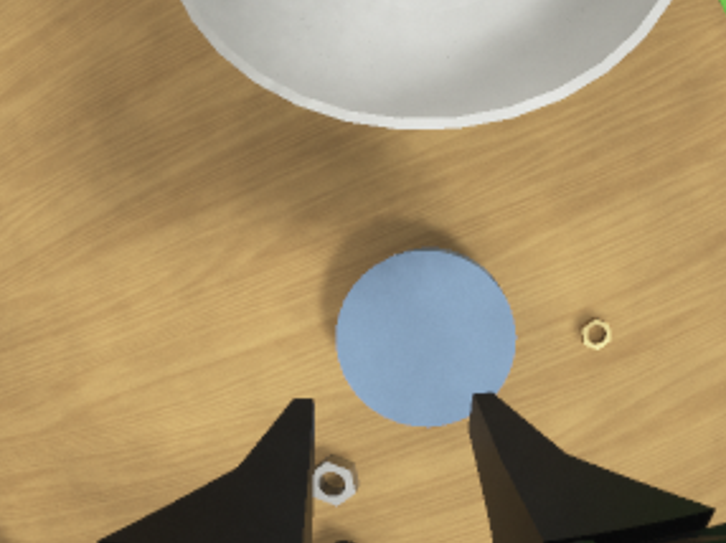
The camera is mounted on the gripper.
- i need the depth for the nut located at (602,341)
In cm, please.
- ~19.8 cm
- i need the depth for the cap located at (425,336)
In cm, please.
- ~19.3 cm
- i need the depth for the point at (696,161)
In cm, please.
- ~19.1 cm
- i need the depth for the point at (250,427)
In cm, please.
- ~22.8 cm
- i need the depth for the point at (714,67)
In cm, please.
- ~18.6 cm
